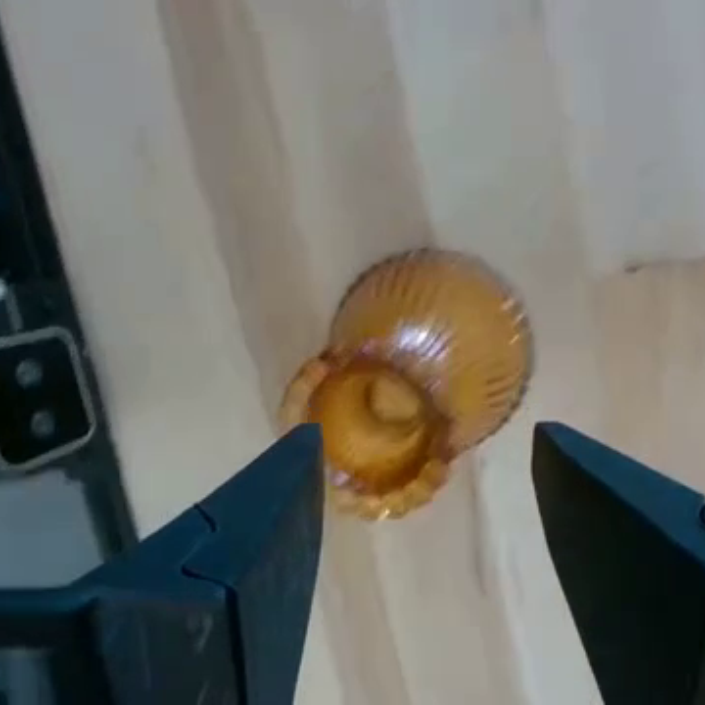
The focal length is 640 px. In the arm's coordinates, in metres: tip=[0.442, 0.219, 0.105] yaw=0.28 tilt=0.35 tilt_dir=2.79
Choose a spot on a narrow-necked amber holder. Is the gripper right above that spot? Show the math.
Narrow-necked amber holder: at (410, 388)
Spot straight below the gripper: (494, 373)
Error right in the picture ≈ -0.012 m
Error up in the picture ≈ 0.006 m, ignoring height (the point only appears below the landing spot because of the viewpoint)
Picture right, in the arm's axes = (cos(yaw), sin(yaw)) = (cos(0.28), sin(0.28)) = (0.961, 0.276)
Picture up, in the arm's axes = (-sin(yaw), cos(yaw)) = (-0.276, 0.961)
Move = error right × picture right + error up × picture up = -0.012 × (0.961, 0.276) + 0.006 × (-0.276, 0.961) = (-0.013, 0.002) m
Target = tip + move = (0.442, 0.219) + (-0.013, 0.002) = (0.429, 0.221) m
Length of the move = √((-0.013)² + 0.002²) = 0.013 m
Lined up (within 0.02 m)? 0.013 < 0.02, so yes
